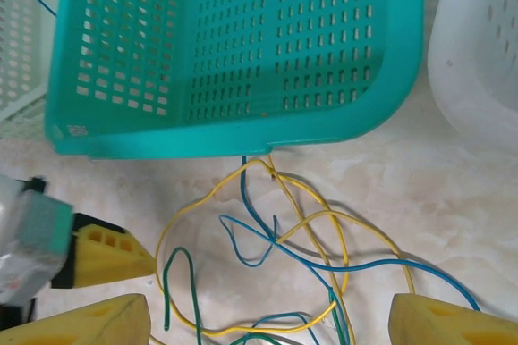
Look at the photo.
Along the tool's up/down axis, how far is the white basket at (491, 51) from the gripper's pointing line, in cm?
5.8 up
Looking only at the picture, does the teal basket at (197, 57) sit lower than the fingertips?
no
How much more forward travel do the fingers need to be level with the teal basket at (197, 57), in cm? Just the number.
27.7
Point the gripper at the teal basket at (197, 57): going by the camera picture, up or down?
up
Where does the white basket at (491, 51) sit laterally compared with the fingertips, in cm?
8.4 to the right
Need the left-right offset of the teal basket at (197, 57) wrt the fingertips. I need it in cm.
6.5 to the left
